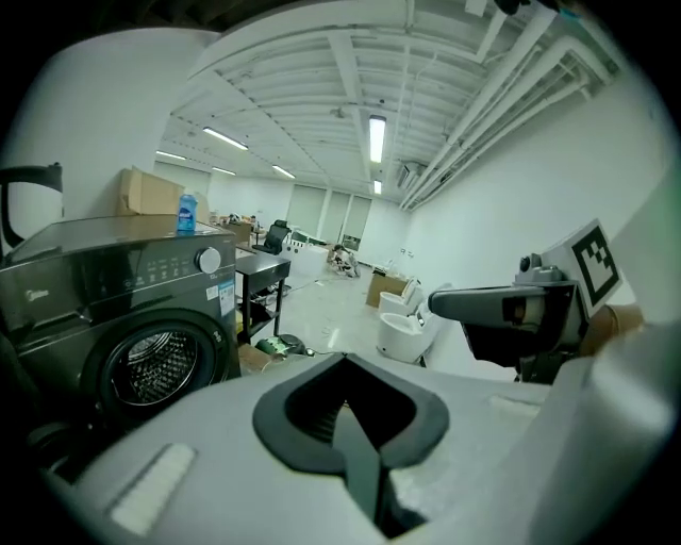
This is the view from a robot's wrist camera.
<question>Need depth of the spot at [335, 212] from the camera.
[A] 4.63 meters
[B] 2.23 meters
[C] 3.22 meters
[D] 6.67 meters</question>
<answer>[A]</answer>
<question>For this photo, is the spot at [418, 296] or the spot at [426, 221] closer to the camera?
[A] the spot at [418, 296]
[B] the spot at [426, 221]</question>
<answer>[A]</answer>
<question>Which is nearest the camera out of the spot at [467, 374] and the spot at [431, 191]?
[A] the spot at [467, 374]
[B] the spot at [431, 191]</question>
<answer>[A]</answer>
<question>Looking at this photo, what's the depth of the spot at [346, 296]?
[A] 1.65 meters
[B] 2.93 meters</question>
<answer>[B]</answer>
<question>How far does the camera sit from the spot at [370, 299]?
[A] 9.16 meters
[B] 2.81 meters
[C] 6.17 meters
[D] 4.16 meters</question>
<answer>[B]</answer>
